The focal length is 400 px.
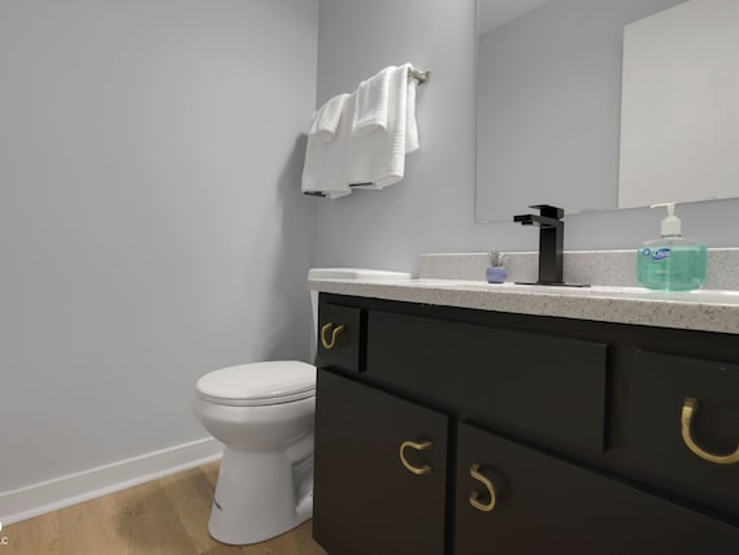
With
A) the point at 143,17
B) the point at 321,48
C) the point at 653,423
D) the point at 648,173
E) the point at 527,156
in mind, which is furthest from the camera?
the point at 321,48

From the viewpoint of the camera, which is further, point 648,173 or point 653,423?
point 648,173

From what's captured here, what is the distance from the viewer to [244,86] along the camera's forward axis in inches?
68.0

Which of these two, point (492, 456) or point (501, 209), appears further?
point (501, 209)

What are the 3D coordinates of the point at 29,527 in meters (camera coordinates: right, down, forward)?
(-1.08, 0.79, 1.23)

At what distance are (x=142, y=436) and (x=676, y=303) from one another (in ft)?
5.63

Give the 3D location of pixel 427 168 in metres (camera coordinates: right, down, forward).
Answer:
(0.21, -0.39, 1.43)

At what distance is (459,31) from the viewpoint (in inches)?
52.0

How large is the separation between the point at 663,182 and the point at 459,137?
619mm

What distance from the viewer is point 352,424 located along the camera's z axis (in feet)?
2.91

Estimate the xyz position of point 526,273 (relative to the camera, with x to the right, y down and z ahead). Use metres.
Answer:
(0.43, -0.01, 1.10)

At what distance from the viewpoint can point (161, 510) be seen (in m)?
1.33

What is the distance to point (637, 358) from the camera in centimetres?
48

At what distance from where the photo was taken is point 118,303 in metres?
1.44

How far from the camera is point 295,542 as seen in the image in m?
1.20

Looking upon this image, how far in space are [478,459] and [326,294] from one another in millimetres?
509

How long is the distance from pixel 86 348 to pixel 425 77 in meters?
1.55

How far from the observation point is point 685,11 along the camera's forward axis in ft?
2.90

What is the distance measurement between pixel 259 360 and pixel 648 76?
5.50 ft

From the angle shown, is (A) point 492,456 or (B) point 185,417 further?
(B) point 185,417

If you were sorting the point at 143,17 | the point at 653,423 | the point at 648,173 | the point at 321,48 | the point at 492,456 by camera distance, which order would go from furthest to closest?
1. the point at 321,48
2. the point at 143,17
3. the point at 648,173
4. the point at 492,456
5. the point at 653,423

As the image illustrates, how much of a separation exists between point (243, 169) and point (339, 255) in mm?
566

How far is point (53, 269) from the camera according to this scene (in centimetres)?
132
